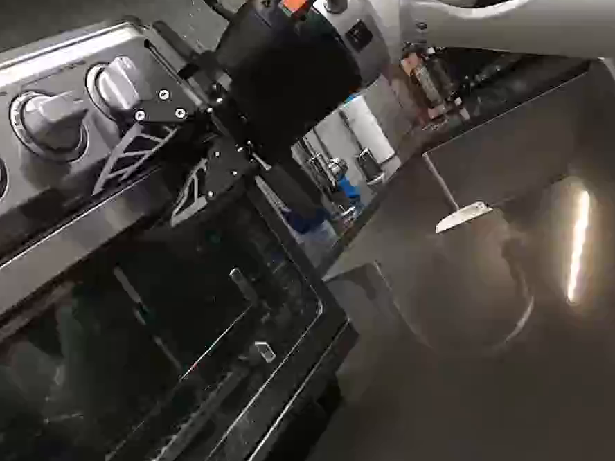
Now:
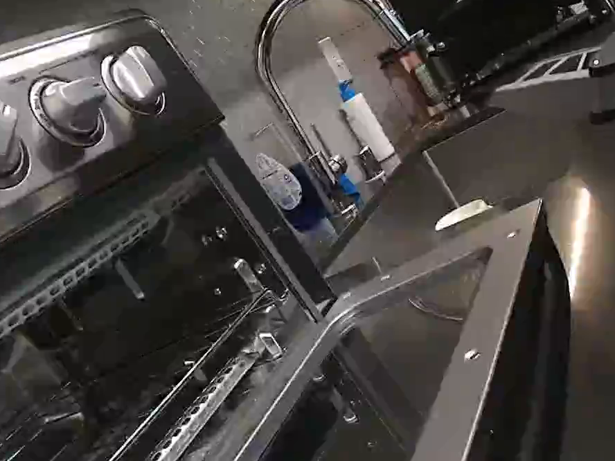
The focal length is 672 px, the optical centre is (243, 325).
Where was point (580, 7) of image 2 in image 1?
hidden
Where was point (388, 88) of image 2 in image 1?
[388, 90]
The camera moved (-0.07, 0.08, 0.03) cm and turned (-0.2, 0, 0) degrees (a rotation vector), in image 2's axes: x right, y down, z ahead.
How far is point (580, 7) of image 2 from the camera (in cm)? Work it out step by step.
Match in image 1: hidden, so can't triangulate
Depth ≈ 38.6 cm
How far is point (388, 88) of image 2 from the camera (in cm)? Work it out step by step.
Match in image 1: (388, 90)
Lens distortion: small
Corrected for the turn = (388, 90) rotated by (0.2, 0, 0) degrees = (388, 87)
Shift in y = 87 − 88 = -1 px, too small to triangulate
Depth ≈ 157.2 cm
